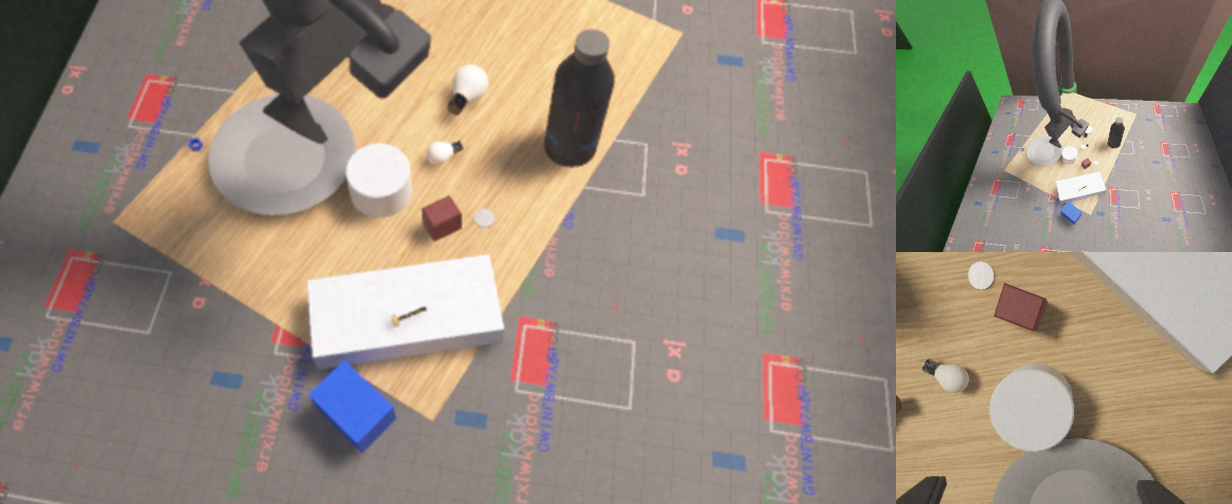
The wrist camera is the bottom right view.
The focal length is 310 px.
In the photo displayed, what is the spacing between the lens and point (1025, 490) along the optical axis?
26.7cm

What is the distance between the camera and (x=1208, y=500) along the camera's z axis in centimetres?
27.8

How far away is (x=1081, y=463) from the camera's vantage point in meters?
0.264

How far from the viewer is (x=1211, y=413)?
26.5cm

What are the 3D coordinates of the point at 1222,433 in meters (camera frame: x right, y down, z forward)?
(0.131, 0.047, 0.268)

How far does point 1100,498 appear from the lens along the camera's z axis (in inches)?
10.76

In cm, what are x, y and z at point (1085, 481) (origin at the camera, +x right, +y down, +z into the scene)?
(1.9, 9.2, 27.1)

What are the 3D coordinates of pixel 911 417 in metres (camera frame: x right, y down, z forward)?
(-0.137, 0.035, 0.266)

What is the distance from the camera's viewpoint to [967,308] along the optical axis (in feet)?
0.824

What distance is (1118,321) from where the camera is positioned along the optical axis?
0.832 ft

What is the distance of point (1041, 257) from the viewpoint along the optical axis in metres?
0.246

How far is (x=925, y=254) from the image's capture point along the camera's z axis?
245 millimetres
